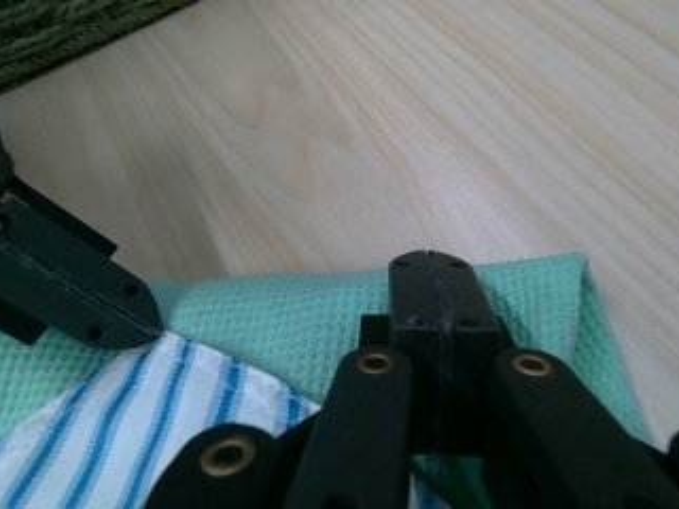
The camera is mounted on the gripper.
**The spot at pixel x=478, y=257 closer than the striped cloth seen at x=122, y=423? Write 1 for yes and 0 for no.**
0

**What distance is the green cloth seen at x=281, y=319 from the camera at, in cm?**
10.2

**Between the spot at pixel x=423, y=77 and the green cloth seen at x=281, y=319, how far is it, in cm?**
10.9

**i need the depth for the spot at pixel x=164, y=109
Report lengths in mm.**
188

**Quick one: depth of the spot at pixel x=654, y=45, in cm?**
14.9

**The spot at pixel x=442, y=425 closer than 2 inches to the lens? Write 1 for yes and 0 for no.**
0

